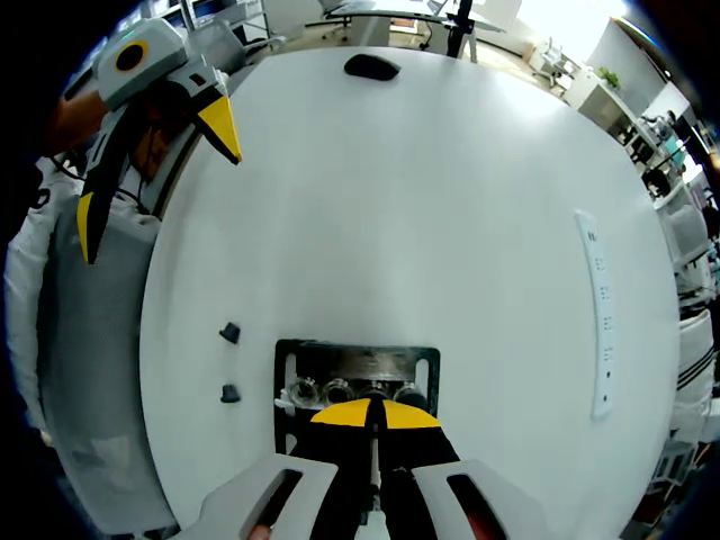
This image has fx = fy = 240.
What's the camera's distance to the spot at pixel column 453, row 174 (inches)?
9.4 inches

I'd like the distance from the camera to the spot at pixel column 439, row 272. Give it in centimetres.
21.2 centimetres

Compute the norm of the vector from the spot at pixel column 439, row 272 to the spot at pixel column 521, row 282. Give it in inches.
3.7 inches

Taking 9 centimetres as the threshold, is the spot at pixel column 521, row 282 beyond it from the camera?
Yes

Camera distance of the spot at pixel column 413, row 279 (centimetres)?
21.0 centimetres

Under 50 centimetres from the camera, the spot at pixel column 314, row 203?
Yes

